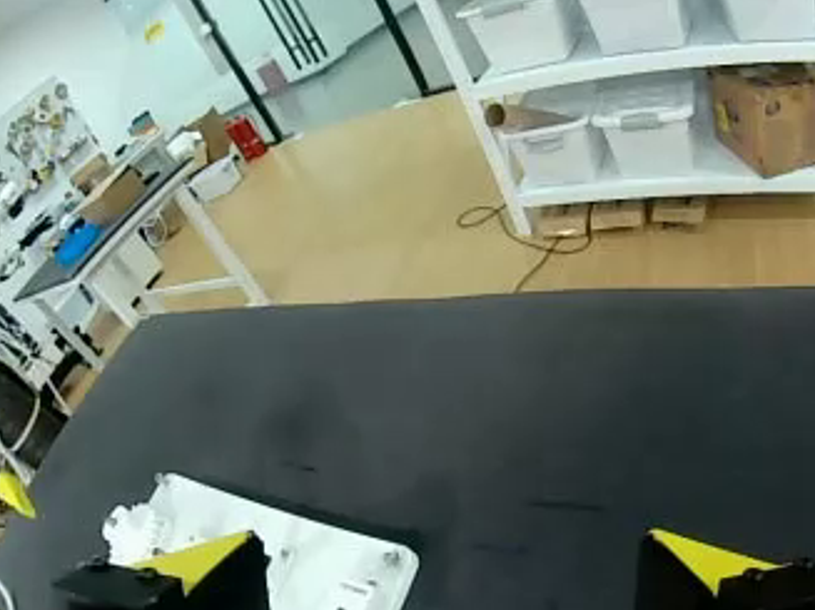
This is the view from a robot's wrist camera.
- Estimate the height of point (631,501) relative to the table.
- Its height is 0.000 m.
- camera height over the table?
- The camera is at 0.271 m.
